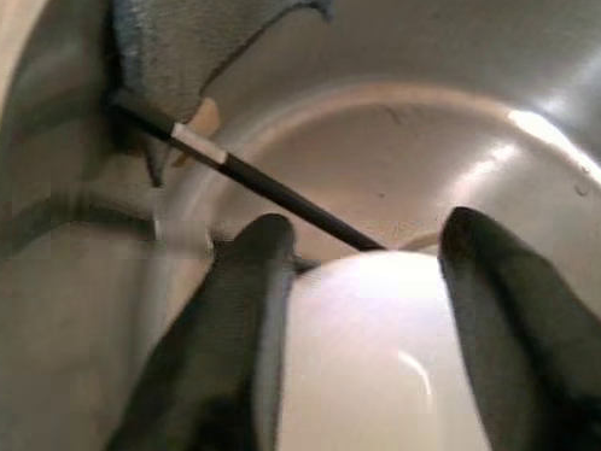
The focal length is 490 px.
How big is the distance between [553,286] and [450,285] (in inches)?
1.13

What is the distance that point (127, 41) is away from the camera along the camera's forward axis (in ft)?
0.404

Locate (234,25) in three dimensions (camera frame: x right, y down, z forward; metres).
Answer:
(-0.023, -0.070, 0.169)

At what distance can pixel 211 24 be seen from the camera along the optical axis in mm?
156

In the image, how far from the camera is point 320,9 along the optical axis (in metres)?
0.206

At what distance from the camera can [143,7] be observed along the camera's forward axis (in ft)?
0.404

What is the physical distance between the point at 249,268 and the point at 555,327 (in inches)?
1.68

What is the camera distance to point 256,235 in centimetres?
8.3

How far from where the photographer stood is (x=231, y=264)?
0.075m

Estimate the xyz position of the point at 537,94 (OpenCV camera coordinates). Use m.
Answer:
(0.133, -0.073, 0.263)

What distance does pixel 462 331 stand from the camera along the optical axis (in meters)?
0.089

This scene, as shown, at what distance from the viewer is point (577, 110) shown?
0.859 ft

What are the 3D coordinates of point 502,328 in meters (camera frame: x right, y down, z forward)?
(0.029, 0.015, 0.070)

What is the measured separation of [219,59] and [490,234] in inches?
4.78

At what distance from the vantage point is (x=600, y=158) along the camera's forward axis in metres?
0.267
